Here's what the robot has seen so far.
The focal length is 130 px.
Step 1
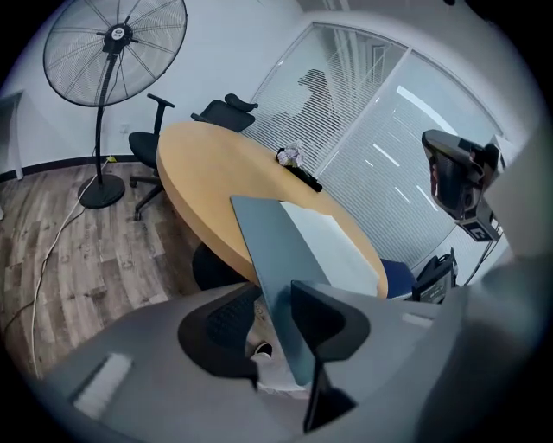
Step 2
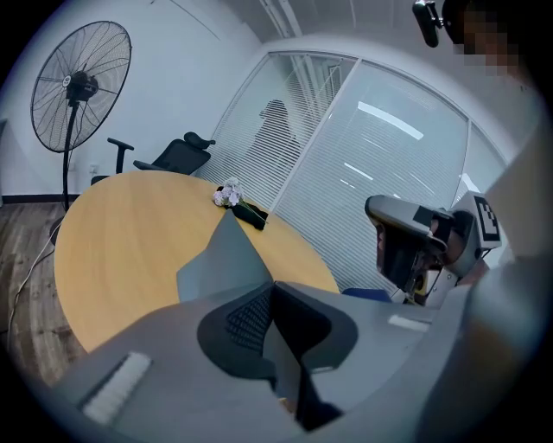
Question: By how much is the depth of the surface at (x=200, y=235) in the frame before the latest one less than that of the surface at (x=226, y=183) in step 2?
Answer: 18.1 inches.

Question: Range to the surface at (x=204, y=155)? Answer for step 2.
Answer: 39.8 inches.

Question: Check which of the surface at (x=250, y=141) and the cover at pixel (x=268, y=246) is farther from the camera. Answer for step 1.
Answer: The surface at (x=250, y=141).

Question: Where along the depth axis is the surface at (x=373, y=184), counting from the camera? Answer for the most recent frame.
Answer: 27.7 inches.

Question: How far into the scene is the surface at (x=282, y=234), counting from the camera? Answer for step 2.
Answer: 27.0 inches.

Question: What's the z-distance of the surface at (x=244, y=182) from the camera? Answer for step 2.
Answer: 44.2 inches.

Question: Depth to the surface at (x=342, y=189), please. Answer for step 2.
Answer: 31.2 inches.

